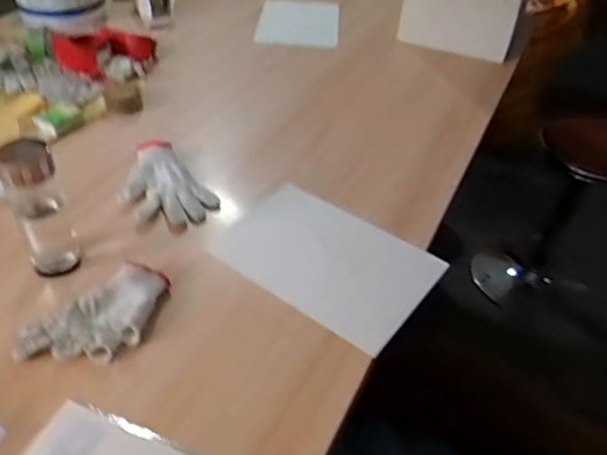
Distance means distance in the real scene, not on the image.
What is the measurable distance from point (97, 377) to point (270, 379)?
0.20m

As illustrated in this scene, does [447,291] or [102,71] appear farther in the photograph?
[447,291]

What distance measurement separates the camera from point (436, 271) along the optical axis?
32.20 inches

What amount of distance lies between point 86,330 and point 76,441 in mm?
138

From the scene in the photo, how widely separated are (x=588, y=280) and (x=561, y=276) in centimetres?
7.9

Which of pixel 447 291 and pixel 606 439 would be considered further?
pixel 447 291

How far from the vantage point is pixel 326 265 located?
3.030 feet

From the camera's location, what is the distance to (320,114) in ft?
4.97

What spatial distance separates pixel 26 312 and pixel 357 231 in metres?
0.48

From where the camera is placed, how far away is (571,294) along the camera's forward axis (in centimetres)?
168.0

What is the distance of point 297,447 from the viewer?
59.5 centimetres

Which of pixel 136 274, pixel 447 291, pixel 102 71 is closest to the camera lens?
pixel 136 274

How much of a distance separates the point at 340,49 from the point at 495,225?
81.7 centimetres

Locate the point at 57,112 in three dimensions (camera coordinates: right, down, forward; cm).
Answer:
(-44.5, -20.7, 98.5)

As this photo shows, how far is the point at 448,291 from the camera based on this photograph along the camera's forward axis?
165.8cm

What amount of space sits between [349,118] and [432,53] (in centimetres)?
27.8

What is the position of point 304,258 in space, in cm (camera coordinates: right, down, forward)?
(0.1, 5.2, 93.6)

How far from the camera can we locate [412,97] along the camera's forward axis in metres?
1.31

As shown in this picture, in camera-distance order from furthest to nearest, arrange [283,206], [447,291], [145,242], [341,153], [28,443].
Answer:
[447,291] > [341,153] > [283,206] > [145,242] > [28,443]

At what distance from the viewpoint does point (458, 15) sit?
1391 mm

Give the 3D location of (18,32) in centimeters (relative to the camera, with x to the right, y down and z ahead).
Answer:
(-65.7, -45.0, 124.9)

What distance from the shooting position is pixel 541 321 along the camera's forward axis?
1.64m

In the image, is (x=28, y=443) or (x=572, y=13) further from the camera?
(x=572, y=13)
